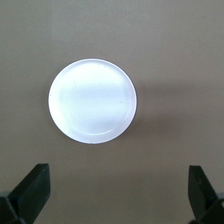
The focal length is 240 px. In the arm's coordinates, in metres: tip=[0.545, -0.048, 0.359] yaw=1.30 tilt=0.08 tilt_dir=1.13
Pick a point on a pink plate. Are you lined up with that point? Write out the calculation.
Pink plate: at (93, 101)
Going straight down, the gripper lands at: (118, 91)
Gap right in the image ≈ -0.054 m
Gap up in the image ≈ -0.021 m
Image right, in the arm's axes = (cos(yaw), sin(yaw)) = (cos(1.30), sin(1.30)) = (0.267, 0.964)
Image up, in the arm's axes = (-sin(yaw), cos(yaw)) = (-0.964, 0.267)
Move = gap right × image right + gap up × image up = -0.054 × (0.267, 0.964) + (-0.021) × (-0.964, 0.267) = (0.006, -0.058) m
Goal = tip + move = (0.545, -0.048) + (0.006, -0.058) = (0.551, -0.106) m
Length of the move = √(0.006² + (-0.058)²) = 0.058 m
Lined up (within 0.02 m)? 0.058 ≥ 0.02, so no
